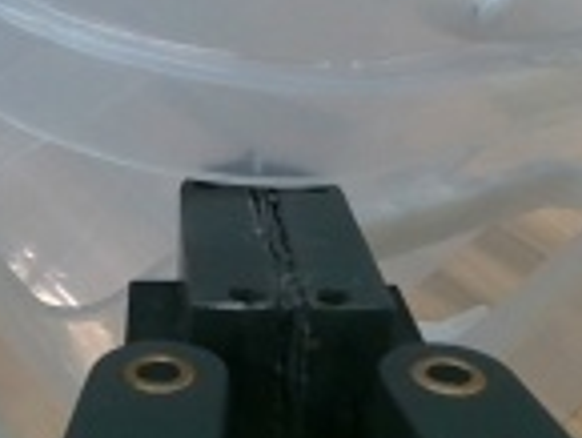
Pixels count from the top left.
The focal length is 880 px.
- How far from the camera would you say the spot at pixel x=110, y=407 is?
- The range from the camera to the spot at pixel x=110, y=407 is 6.7cm.
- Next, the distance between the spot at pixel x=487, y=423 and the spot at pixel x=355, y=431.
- The estimated distance from the spot at pixel x=355, y=431 to the spot at pixel x=487, y=423 is 1.8cm.
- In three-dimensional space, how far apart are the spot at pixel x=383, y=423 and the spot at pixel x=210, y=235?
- The distance from the spot at pixel x=383, y=423 to the spot at pixel x=210, y=235 is 3.0cm.
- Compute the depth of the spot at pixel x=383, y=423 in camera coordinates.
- The spot at pixel x=383, y=423 is at a depth of 7.3cm.
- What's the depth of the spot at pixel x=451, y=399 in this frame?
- The camera is separated from the spot at pixel x=451, y=399 by 7.1cm.
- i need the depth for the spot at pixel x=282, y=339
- From the lens, the spot at pixel x=282, y=339 is about 8.1cm away.
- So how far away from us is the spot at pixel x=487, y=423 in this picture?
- Along the camera's viewing axis, the spot at pixel x=487, y=423 is 6.8cm out.
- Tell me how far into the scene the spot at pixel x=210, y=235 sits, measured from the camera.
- Seen from the camera, the spot at pixel x=210, y=235 lies at a depth of 9.4cm.
